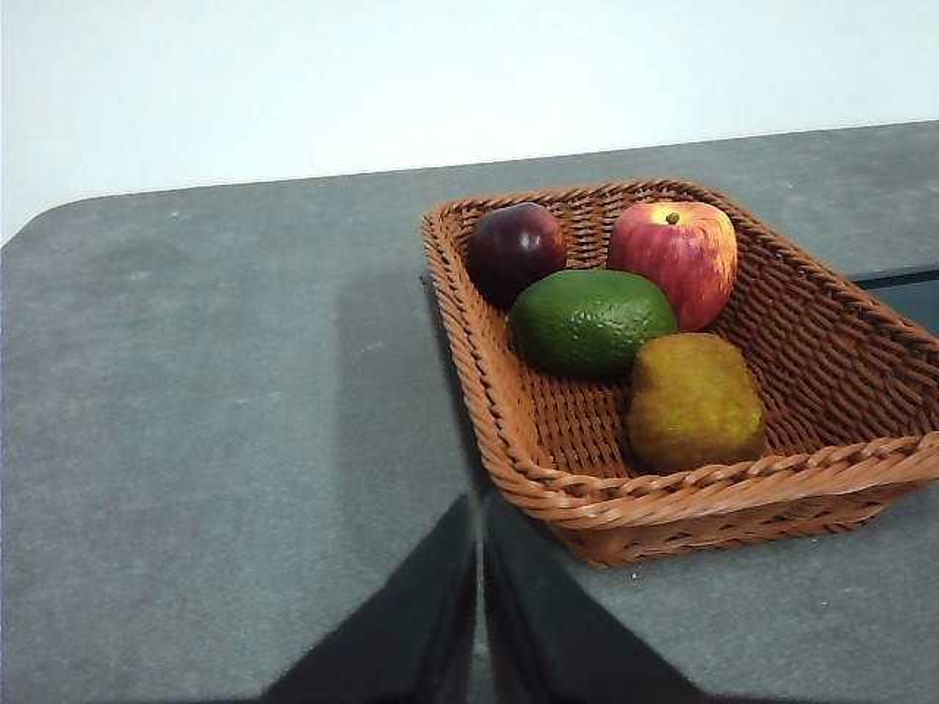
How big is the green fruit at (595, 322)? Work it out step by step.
True size ≈ 8.3 cm
Edges: (509, 322), (677, 322)
Size in the image = 677 - 509 = 168 px
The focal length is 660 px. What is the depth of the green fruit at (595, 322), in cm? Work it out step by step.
Distance from the camera = focal length × true size / size in the image = 660 × 8.3 / 168 = 32.6 cm
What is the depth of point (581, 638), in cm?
7.6
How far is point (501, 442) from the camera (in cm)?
22.6
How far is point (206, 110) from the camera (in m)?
0.64
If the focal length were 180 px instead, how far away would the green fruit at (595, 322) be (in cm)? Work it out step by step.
Distance from the camera = focal length × true size / size in the image = 180 × 8.3 / 168 = 8.9 cm
